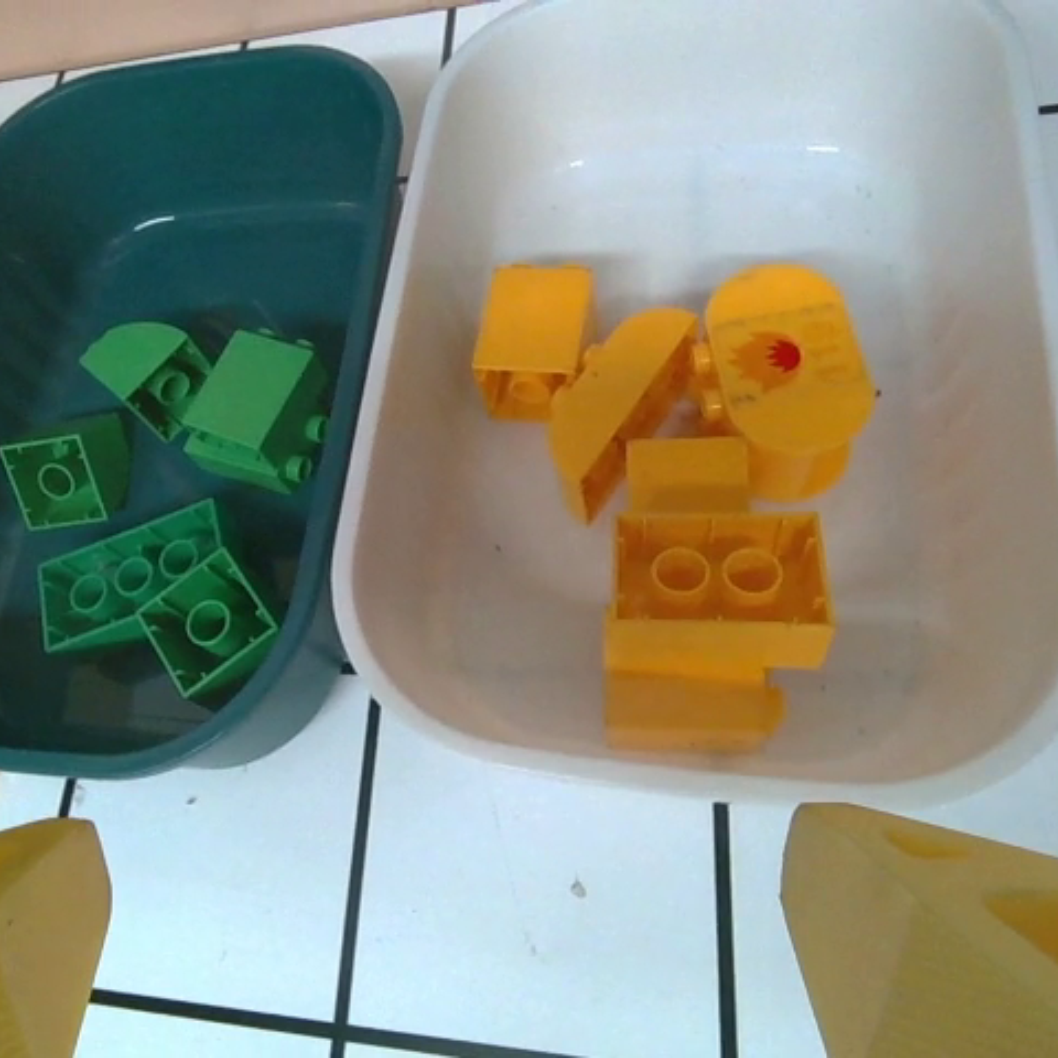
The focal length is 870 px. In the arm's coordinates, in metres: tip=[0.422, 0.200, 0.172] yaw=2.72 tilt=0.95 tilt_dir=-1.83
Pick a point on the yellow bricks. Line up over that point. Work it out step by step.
Yellow bricks: pixel (719, 583)
Where the gripper would land: (574, 928)
Error right in the image: about 0.045 m
Error up in the image: about 0.070 m
Image right, in the arm's axes = (cos(yaw), sin(yaw)) = (cos(2.72), sin(2.72)) = (-0.912, 0.409)
Image up, in the arm's axes = (-sin(yaw), cos(yaw)) = (-0.409, -0.912)
Move = error right * image right + error up * image up = 0.045 * (-0.912, 0.409) + 0.070 * (-0.409, -0.912) = (-0.070, -0.045) m
New position = tip + move = (0.422, 0.200) + (-0.070, -0.045) = (0.352, 0.155) m
Length of the move = sqrt((-0.070)^2 + (-0.045)^2) = 0.083 m
Lined up to begin with (within 0.02 m)? 0.083 >= 0.02, so no
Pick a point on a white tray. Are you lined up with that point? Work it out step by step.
White tray: pixel (708, 133)
Where the gripper would land: (574, 928)
Error right in the image: about 0.073 m
Error up in the image: about 0.248 m
Image right, in the arm's axes = (cos(yaw), sin(yaw)) = (cos(2.72), sin(2.72)) = (-0.912, 0.409)
Image up, in the arm's axes = (-sin(yaw), cos(yaw)) = (-0.409, -0.912)
Move = error right * image right + error up * image up = 0.073 * (-0.912, 0.409) + 0.248 * (-0.409, -0.912) = (-0.168, -0.196) m
New position = tip + move = (0.422, 0.200) + (-0.168, -0.196) = (0.254, 0.004) m
Length of the move = sqrt((-0.168)^2 + (-0.196)^2) = 0.258 m
Lined up (within 0.02 m)? 0.258 >= 0.02, so no
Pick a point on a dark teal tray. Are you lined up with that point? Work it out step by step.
Dark teal tray: pixel (203, 199)
Where the gripper would land: (574, 928)
Error right in the image: about -0.120 m
Error up in the image: about 0.270 m
Image right, in the arm's axes = (cos(yaw), sin(yaw)) = (cos(2.72), sin(2.72)) = (-0.912, 0.409)
Image up, in the arm's axes = (-sin(yaw), cos(yaw)) = (-0.409, -0.912)
Move = error right * image right + error up * image up = -0.120 * (-0.912, 0.409) + 0.270 * (-0.409, -0.912) = (-0.001, -0.295) m
New position = tip + move = (0.422, 0.200) + (-0.001, -0.295) = (0.421, -0.095) m
Length of the move = sqrt((-0.001)^2 + (-0.295)^2) = 0.295 m
Lined up (within 0.02 m)? 0.295 >= 0.02, so no
